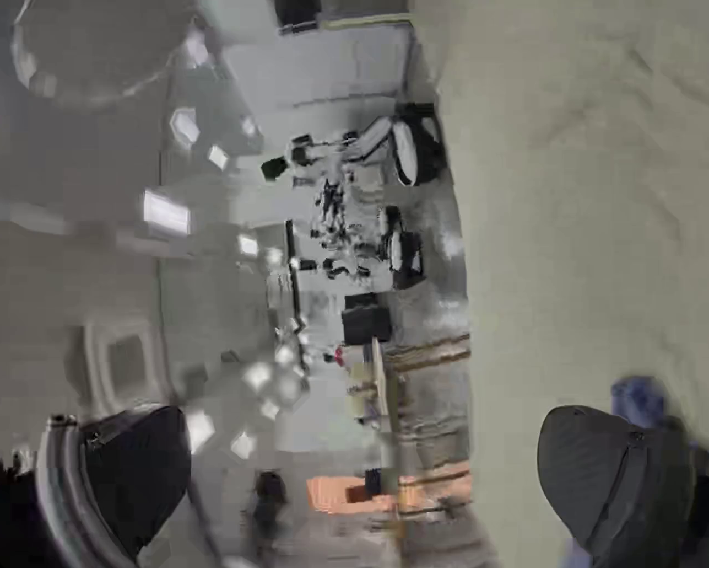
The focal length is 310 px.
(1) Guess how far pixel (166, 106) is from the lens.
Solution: 5.89 meters.
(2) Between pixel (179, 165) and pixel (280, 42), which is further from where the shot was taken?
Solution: Pixel (179, 165).
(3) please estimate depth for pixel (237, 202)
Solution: 5.83 meters.
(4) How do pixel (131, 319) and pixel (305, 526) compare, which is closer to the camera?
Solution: Pixel (131, 319).
